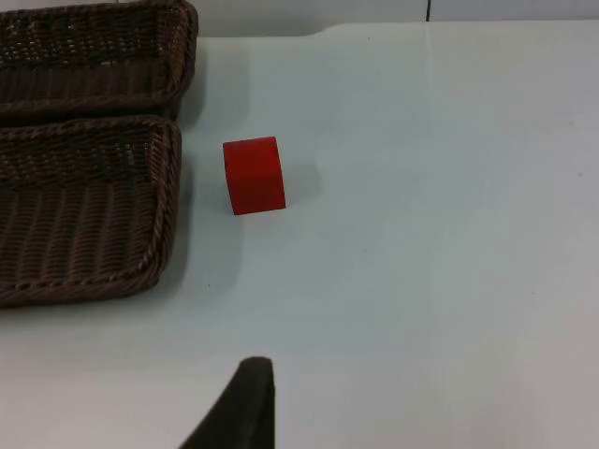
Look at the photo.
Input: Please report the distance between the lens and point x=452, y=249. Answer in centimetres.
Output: 48.7 cm.
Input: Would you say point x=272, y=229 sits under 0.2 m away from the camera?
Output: Nope.
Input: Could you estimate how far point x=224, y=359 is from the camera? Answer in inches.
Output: 17.1 in.
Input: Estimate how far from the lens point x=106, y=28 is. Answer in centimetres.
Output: 66.2 cm.
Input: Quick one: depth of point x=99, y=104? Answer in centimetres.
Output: 53.8 cm.
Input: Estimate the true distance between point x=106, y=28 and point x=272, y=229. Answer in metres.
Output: 0.339 m.
